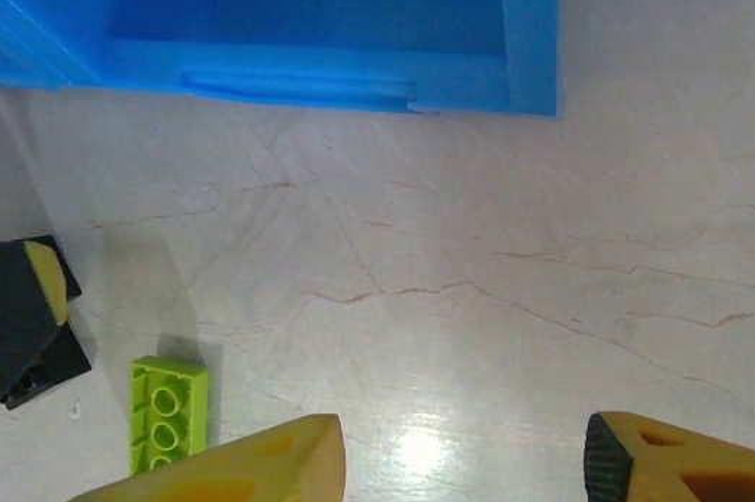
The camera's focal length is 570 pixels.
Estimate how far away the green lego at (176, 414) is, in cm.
25.2
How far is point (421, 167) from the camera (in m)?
0.216
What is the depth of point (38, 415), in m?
0.277
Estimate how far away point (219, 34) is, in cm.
22.3
